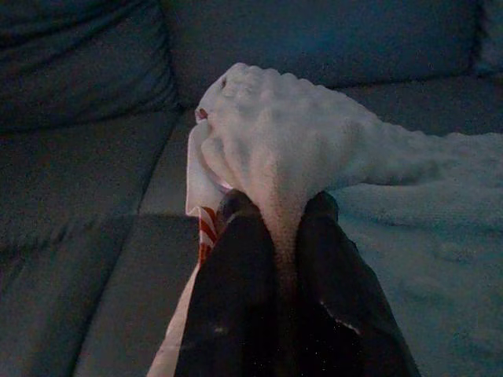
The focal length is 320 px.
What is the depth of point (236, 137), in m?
0.104
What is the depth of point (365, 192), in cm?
11.2
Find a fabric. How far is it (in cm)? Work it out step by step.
Position in the image: (334, 43)
Edge pixels: (172, 53), (471, 48)
Apparent size = √((471 - 172)² + (53 - 48)²) = 299 px
True size ≈ 50.1 cm
Depth = focal length · true size / apparent size = 320 · 50.1 / 299 = 53.6 cm
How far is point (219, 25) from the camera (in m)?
0.541
